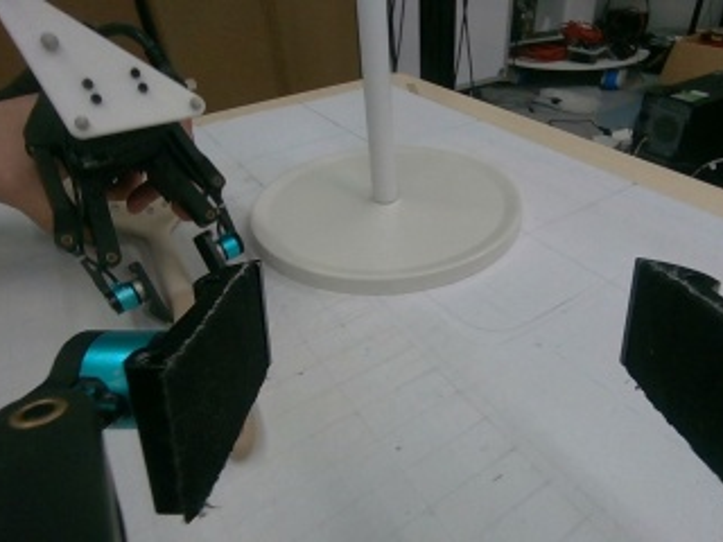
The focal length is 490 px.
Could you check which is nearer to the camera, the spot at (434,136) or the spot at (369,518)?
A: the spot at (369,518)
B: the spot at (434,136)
A: the spot at (369,518)
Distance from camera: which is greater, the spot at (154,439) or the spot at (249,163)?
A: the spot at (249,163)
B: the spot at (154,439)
A: the spot at (249,163)
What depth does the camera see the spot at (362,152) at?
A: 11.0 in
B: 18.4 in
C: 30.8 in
B: 18.4 in
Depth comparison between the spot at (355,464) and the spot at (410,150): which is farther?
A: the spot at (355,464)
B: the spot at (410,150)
B: the spot at (410,150)
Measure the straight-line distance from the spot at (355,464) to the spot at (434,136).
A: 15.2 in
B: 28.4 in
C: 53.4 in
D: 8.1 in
A: 15.2 in
